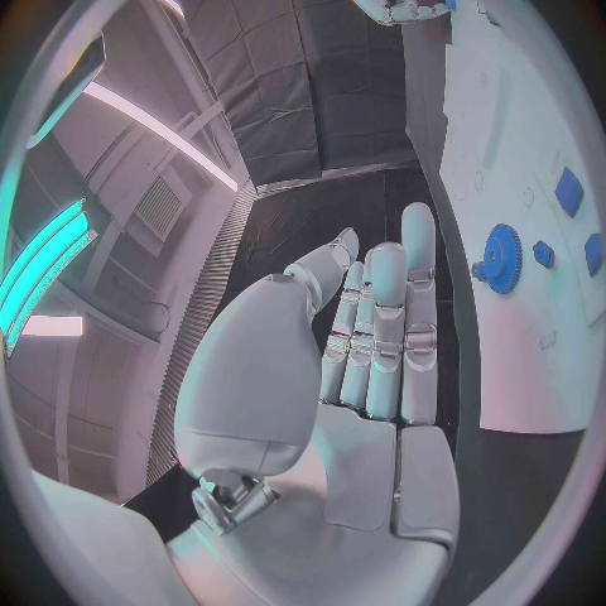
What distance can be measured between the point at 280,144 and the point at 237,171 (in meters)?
1.433

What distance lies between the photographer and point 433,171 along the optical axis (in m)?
0.287

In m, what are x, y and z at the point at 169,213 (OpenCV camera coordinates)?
(-1.452, -0.773, 1.394)

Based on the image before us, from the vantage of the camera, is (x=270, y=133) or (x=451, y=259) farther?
(x=270, y=133)

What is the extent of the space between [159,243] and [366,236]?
1.947 m

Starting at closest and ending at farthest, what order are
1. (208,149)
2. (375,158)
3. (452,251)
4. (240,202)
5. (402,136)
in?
(452,251) < (402,136) < (375,158) < (240,202) < (208,149)

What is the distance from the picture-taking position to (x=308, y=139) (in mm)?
933

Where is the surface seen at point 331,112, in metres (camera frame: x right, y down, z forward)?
(0.149, -0.914, 0.777)

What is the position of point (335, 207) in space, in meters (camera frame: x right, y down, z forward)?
(0.176, -0.474, 0.977)

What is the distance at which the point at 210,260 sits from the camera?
1335 mm

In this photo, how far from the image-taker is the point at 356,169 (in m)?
1.055

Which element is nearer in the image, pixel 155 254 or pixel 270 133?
pixel 270 133

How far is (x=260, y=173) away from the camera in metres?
1.194

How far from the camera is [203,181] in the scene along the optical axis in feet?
6.096

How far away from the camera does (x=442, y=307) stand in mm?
592

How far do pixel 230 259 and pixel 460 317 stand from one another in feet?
4.352

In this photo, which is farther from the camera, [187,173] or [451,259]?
[187,173]

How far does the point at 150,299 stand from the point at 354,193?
6.696 feet

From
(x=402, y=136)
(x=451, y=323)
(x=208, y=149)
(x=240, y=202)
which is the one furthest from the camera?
(x=208, y=149)

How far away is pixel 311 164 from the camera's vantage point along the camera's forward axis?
108.7cm

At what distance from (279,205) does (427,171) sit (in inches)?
43.06

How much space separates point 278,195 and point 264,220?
0.238m

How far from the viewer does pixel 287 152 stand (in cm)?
102.9
